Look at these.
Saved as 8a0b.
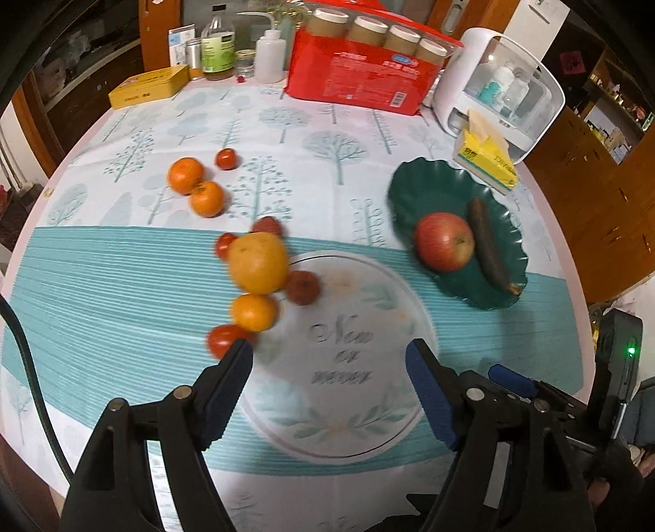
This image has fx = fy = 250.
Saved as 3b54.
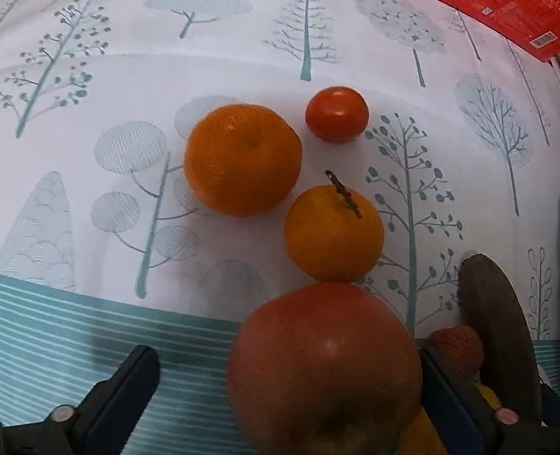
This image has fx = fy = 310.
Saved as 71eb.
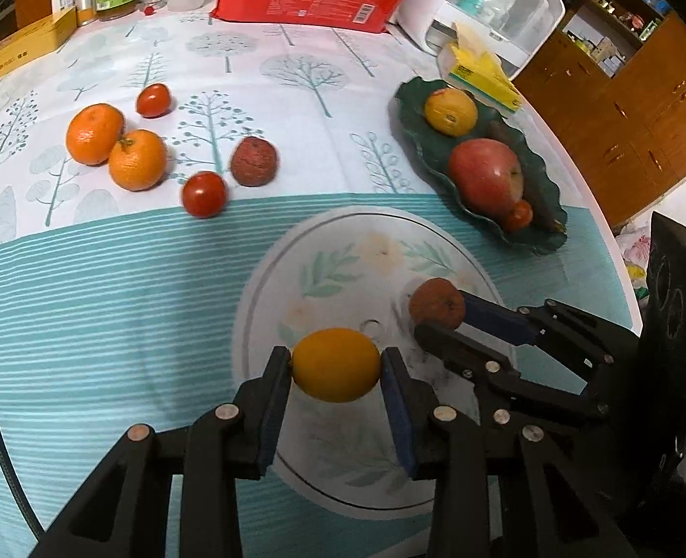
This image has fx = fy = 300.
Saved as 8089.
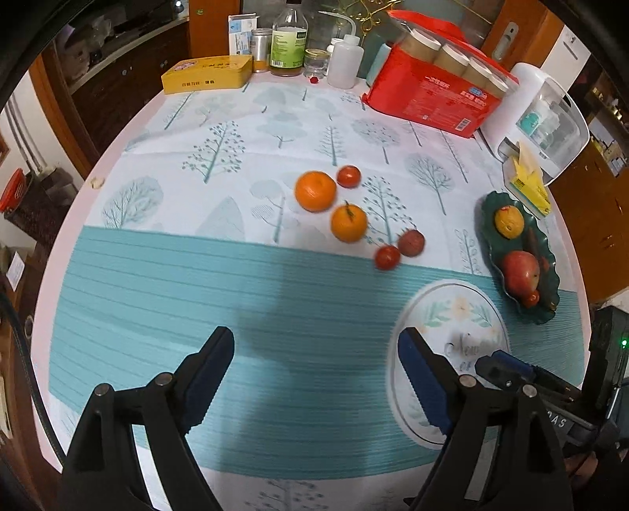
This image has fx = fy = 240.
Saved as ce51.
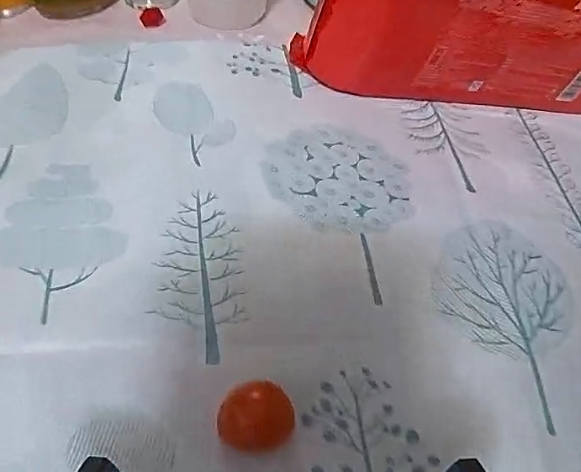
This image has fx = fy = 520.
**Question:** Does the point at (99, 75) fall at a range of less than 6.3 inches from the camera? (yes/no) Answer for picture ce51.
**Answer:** No

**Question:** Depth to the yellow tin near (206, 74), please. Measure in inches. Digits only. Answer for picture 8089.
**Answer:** 12.9

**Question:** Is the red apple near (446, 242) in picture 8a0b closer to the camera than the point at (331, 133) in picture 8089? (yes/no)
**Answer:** Yes

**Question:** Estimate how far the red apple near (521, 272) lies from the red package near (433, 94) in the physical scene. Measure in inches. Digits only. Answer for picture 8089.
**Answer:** 13.6

